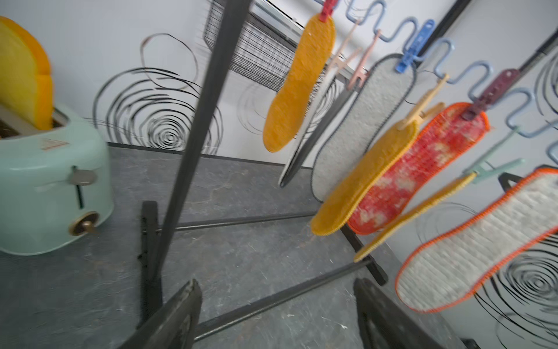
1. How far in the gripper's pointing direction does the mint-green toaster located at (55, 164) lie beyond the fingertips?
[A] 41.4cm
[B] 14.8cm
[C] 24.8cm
B
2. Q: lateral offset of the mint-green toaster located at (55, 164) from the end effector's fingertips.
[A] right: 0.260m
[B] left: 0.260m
B
